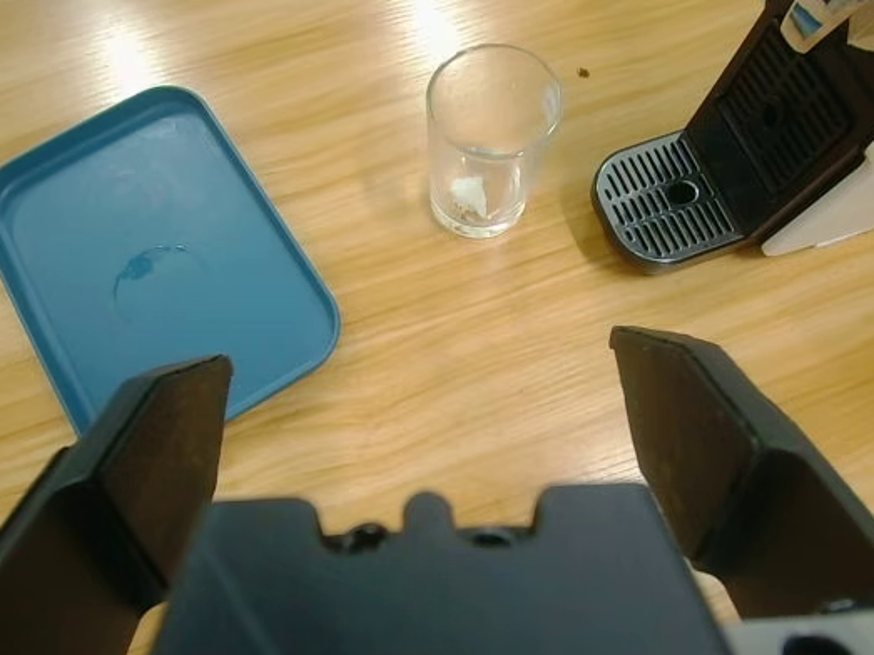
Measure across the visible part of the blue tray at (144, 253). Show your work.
Actual span ≈ 17.3 cm
Edge pixels: (30, 336), (273, 209)
Span in pixels = √((273 - 30)² + (336 - 209)²) = 274 px
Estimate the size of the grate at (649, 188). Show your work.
Actual span ≈ 8.2 cm
Edge pixels: (626, 149), (691, 258)
Span in pixels = √((691 - 626)² + (258 - 149)²) = 127 px
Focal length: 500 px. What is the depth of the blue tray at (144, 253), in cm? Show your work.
Distance = focal length × actual span / span in pixels = 500 × 17.3 / 274 = 31.6 cm
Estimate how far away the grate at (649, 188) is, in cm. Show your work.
Distance = focal length × actual span / span in pixels = 500 × 8.2 / 127 = 32.3 cm
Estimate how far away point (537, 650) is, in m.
0.043
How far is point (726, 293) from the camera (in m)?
0.323
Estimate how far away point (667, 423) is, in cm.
9.5
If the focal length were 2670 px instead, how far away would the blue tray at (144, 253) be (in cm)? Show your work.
Distance = focal length × actual span / span in pixels = 2670 × 17.3 / 274 = 168.6 cm
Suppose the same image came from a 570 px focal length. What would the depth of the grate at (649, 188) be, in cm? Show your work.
Distance = focal length × actual span / span in pixels = 570 × 8.2 / 127 = 36.8 cm
